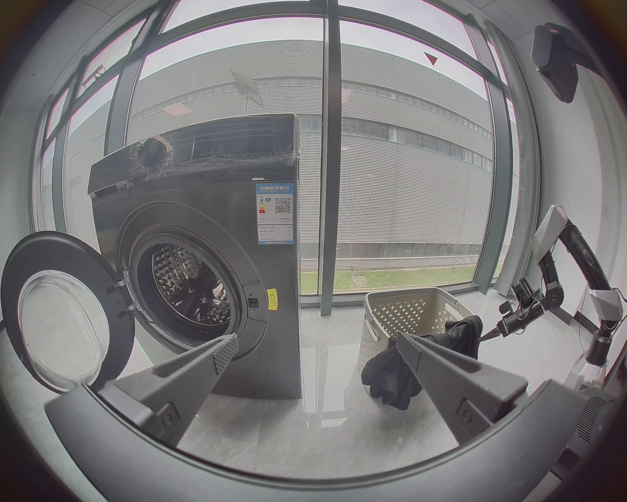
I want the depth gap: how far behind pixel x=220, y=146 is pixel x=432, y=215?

76.3 cm

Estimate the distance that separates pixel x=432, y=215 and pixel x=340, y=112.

87.3 cm

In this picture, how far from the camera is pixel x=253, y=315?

36.5 cm

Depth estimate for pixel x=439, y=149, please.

85.9 cm

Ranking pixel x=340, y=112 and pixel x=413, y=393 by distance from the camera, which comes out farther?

Pixel x=340, y=112

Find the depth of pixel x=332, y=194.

78.2 cm

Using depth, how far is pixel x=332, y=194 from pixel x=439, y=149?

85.2 cm

